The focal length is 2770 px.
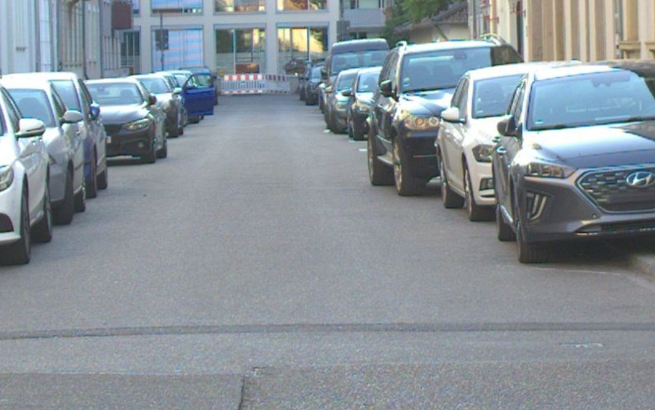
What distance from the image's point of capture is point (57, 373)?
13001 millimetres

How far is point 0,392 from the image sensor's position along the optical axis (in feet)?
40.1

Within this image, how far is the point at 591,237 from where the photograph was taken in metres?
20.0

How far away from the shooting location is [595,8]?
49.0m

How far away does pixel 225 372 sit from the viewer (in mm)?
13185

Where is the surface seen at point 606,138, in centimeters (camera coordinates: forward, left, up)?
(2050, -206, 49)

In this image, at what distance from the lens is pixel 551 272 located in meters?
20.1

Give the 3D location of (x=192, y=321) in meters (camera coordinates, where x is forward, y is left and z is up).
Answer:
(16.22, 0.79, -0.67)

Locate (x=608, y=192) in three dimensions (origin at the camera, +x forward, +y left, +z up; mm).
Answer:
(20020, -2027, 91)

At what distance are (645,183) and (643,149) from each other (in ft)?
1.61

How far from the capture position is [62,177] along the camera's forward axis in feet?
74.1

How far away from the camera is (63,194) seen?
22875mm

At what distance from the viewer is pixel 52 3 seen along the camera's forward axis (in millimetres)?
72507
